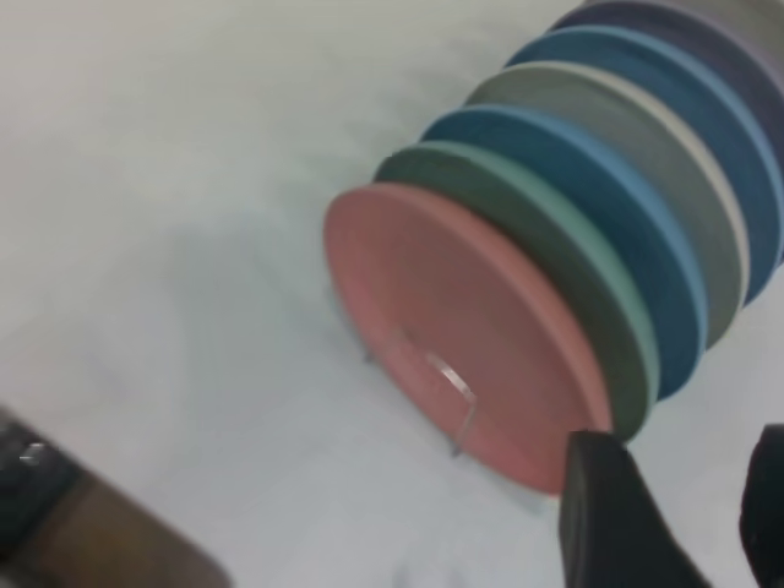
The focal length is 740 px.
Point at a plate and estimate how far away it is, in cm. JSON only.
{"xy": [534, 214], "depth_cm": 32.1}
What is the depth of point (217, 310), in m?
0.496
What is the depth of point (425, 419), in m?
0.485
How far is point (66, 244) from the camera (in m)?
0.500
